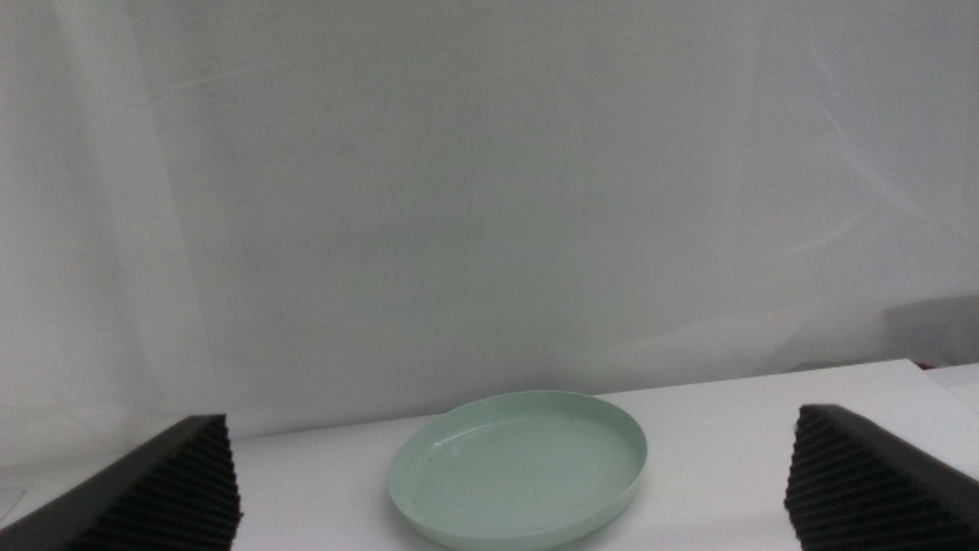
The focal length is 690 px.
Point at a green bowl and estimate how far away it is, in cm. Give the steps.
Location: (520, 466)
Edge pixels: (389, 470), (641, 470)
Span in the image = 641 − 389 = 252 px
Physical span ≈ 18.0 cm
Depth = focal length × physical span ÷ span in the image = 690 × 18.0 ÷ 252 = 49.3 cm
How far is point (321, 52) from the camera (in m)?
0.54
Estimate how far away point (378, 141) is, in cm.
55.8
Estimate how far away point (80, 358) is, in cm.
61.0
